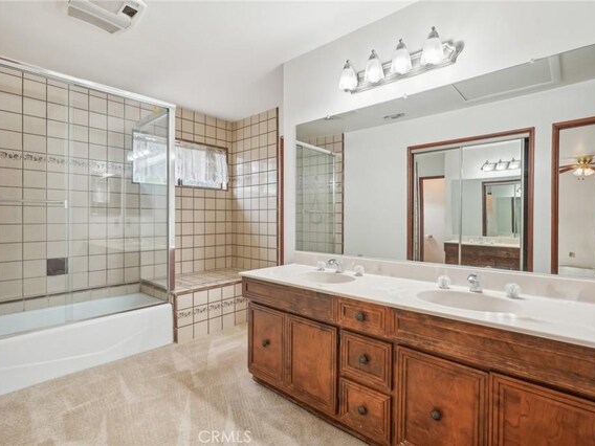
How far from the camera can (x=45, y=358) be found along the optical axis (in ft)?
7.20

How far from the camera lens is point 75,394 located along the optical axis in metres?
2.02

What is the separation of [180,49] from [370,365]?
2.52m

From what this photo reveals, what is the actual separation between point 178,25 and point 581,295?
2.72m

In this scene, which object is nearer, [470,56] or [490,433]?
[490,433]

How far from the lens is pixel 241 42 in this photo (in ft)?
7.23

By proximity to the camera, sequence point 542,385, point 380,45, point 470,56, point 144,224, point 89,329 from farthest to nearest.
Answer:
point 144,224, point 89,329, point 380,45, point 470,56, point 542,385

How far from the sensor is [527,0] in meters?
1.42

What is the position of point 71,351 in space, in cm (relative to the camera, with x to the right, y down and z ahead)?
(-168, 96, 231)

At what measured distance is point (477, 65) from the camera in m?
1.58

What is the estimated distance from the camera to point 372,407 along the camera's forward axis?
145cm

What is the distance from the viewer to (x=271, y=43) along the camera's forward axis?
2223mm

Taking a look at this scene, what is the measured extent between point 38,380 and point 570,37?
369 cm

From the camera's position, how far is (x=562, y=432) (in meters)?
0.96

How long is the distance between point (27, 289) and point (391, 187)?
10.1 feet

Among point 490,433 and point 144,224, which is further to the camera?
point 144,224

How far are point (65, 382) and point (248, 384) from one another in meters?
1.29

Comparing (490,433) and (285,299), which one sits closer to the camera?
(490,433)

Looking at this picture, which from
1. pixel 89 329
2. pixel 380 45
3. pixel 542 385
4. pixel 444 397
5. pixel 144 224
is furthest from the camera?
pixel 144 224

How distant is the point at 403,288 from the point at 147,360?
7.04 feet

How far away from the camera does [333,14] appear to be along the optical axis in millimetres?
1893

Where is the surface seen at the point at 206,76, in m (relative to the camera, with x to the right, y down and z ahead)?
(-0.81, -1.32, 2.75)

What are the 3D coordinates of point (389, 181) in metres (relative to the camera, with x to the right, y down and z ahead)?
(0.61, -0.28, 1.98)
